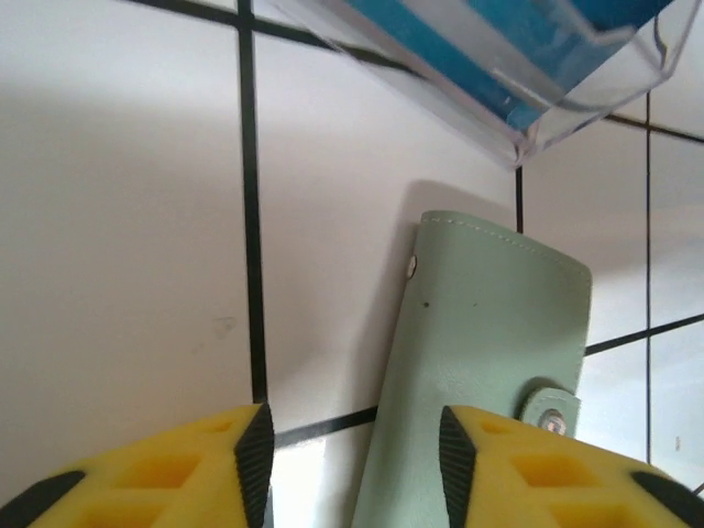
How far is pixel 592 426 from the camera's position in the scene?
185 mm

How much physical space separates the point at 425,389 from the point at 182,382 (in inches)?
2.32

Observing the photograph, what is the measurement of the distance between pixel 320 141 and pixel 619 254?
15.7cm

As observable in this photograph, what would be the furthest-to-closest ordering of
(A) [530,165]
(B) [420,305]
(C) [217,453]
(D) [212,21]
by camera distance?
1. (A) [530,165]
2. (B) [420,305]
3. (D) [212,21]
4. (C) [217,453]

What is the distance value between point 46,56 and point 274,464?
0.324ft

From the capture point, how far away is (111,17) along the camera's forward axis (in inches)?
3.36

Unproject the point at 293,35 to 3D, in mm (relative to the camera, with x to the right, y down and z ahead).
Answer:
(-14, -57, 106)

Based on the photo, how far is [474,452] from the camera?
6.9 centimetres

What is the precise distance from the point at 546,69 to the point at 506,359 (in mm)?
82

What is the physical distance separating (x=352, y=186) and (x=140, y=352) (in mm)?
65

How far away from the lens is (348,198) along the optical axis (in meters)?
0.116

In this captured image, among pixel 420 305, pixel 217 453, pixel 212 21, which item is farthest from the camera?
pixel 420 305

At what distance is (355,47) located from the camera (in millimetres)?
114

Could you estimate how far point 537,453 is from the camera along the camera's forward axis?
69 millimetres

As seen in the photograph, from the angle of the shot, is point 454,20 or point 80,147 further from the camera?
point 454,20

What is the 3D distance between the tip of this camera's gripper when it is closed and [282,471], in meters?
0.028

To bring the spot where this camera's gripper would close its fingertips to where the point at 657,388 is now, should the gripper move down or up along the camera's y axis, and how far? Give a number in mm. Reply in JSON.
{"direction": "down", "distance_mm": 28}

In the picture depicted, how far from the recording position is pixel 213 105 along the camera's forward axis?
0.316 ft

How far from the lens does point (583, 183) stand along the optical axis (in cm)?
17.8

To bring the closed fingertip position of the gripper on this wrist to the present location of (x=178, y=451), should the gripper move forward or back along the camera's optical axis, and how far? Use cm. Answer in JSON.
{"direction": "back", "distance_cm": 2.3}

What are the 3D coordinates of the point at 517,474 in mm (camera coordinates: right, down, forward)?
(25, 31, 65)

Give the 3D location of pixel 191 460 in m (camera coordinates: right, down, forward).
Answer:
(-0.026, 0.031, 0.070)

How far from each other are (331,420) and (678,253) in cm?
21.7

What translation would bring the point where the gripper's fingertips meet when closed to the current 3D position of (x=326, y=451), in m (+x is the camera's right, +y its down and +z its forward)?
(-0.008, 0.015, 0.021)

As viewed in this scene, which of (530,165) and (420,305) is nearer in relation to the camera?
(420,305)

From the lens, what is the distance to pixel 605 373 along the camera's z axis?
0.625 ft

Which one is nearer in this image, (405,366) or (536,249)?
(405,366)
